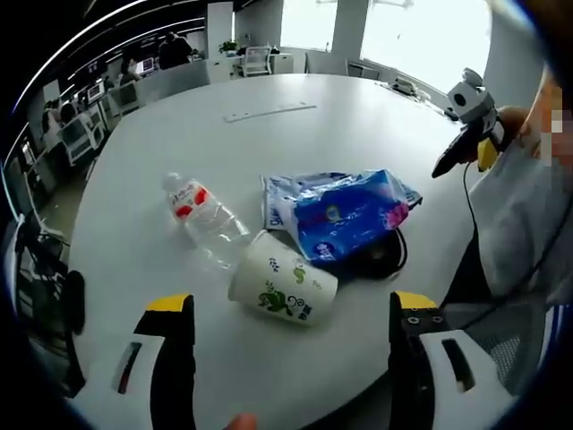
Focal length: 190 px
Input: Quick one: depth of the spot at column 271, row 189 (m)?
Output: 0.248 m.
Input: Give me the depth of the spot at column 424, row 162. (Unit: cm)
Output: The camera is 39.6 cm from the spot at column 424, row 162.
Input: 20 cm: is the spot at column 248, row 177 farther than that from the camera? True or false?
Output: true
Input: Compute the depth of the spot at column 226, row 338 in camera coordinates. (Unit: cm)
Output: Close to 15.1 cm.
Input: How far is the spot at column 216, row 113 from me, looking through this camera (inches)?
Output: 18.7 in.
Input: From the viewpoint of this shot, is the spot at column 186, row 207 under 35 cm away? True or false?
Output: true
